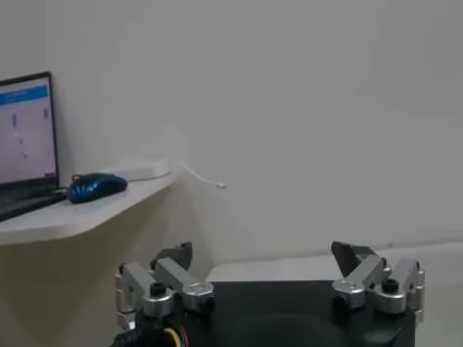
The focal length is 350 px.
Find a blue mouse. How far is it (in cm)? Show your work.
Position in the image: (91, 186)
Edge pixels: (67, 190), (126, 184)
Apparent size = √((126 − 67)² + (190 − 184)²) = 59 px
True size ≈ 8.2 cm
Distance = focal length × true size ÷ apparent size = 350 × 8.2 ÷ 59 = 48.6 cm
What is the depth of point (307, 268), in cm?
64.4
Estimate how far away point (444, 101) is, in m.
0.625
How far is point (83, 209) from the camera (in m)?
0.450
